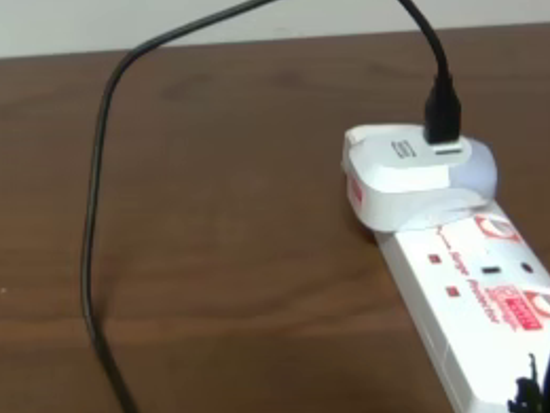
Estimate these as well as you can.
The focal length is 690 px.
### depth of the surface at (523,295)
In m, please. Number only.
0.318

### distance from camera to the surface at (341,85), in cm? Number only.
52.7

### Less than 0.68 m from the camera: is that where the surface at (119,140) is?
yes

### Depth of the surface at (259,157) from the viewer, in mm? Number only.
445

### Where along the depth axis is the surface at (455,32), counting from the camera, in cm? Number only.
62.1

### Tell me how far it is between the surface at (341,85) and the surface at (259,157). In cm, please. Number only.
11.8

